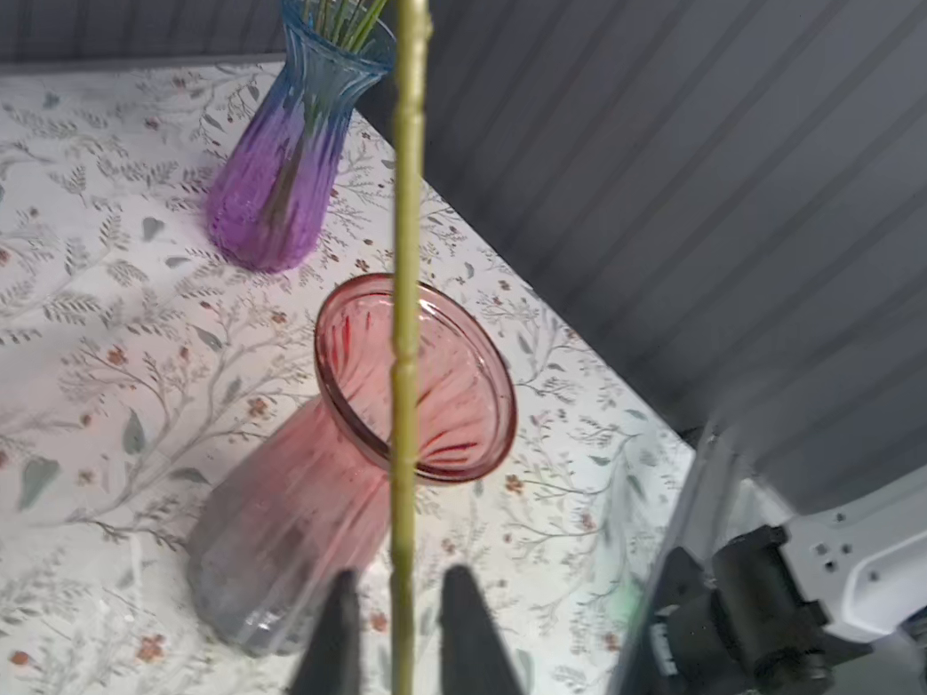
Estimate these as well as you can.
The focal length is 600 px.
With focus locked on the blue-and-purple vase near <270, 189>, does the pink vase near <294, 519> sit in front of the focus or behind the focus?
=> In front of the focus.
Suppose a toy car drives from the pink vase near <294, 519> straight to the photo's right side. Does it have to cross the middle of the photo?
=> Yes.
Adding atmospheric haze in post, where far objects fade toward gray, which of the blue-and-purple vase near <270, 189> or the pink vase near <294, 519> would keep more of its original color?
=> The pink vase.
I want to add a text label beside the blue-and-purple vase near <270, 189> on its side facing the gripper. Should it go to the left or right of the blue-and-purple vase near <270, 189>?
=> Right.
